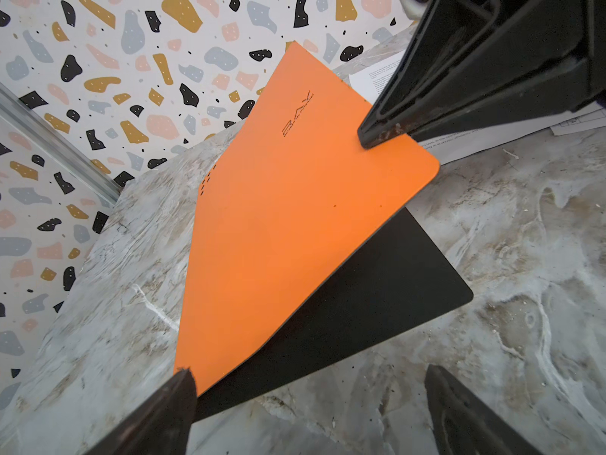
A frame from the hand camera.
Please report the distance between the lens and the point at (129, 24).
46.9 cm
Give me the depth of the logo at (297, 114).
22.4 cm
How far away from the viewer does the point at (101, 347) sit?
30.4 cm
Can you see whether the point at (184, 57) or the point at (252, 381) is farther from the camera?
the point at (184, 57)
What's the length of the vector from the point at (588, 423) to the logo at (297, 114)?
25.7 cm
How far away from the viewer does the point at (588, 423) sit?
11.8 cm
Distance from camera: which is greater, the point at (96, 264) or the point at (191, 120)?
the point at (191, 120)
